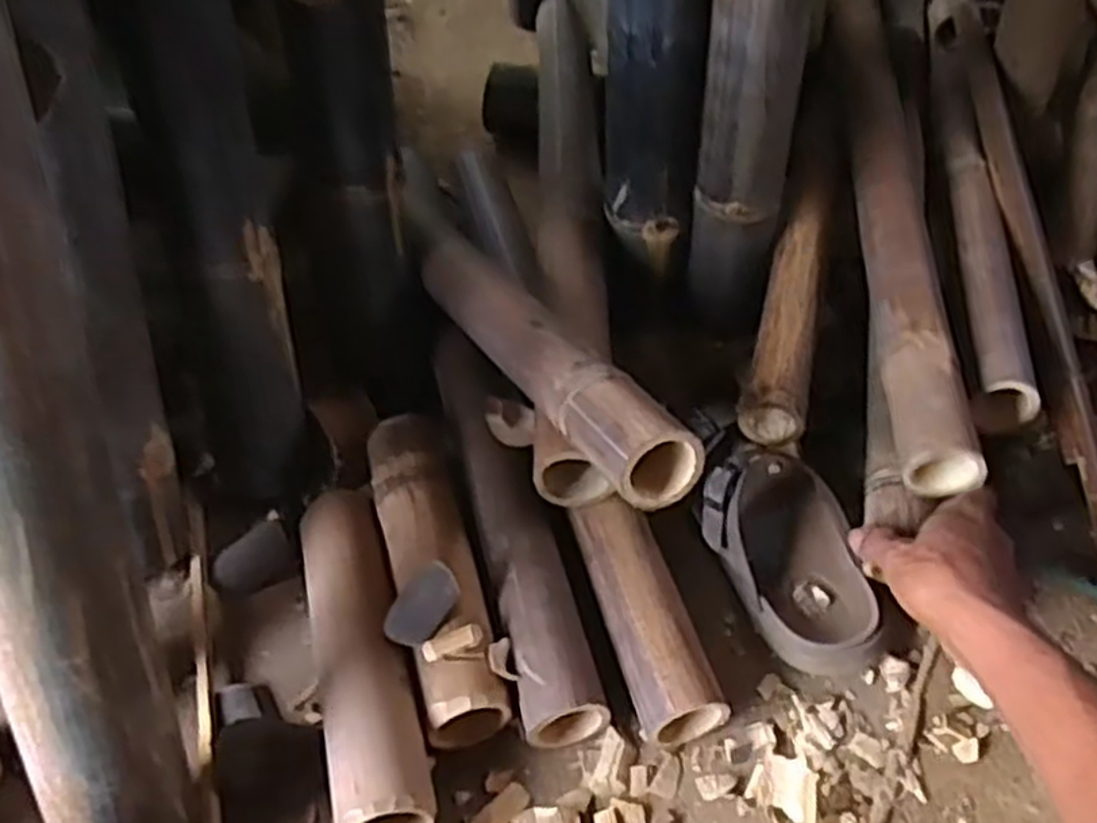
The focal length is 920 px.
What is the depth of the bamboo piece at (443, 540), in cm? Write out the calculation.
Opposite edges: (399, 415), (475, 743)
Real span ≈ 23.7 cm
Span in pixels = √((475 - 399)² + (743 - 415)²) = 337 px
Distance from the camera = focal length × real span / span in pixels = 920 × 23.7 / 337 = 64.7 cm
